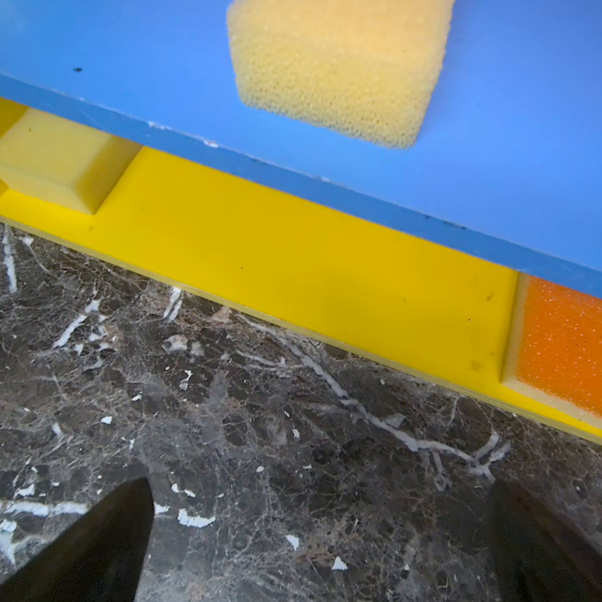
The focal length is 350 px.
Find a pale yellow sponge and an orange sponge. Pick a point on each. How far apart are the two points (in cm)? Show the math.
Pale yellow sponge: pixel (336, 48), depth ≈ 10.5 cm
Orange sponge: pixel (570, 355), depth ≈ 22.2 cm
Difference across the image ≈ 18.8 cm
Depth difference = 22.2 − 10.5 = 11.7 cm
Distance = √(difference across the image² + depth difference²) = √(18.8² + 11.7²) = 22.1 cm
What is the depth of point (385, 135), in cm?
12.2
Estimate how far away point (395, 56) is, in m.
0.10
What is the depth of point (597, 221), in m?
0.12
